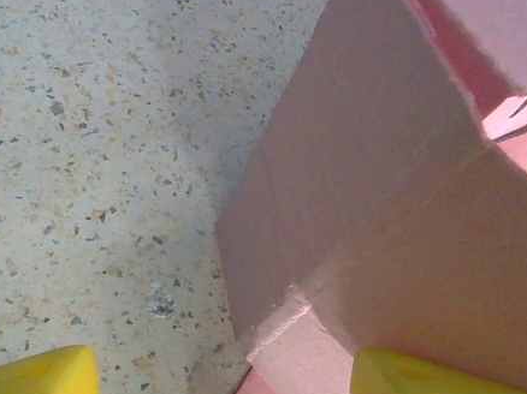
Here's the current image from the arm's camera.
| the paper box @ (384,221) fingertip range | 43 mm |
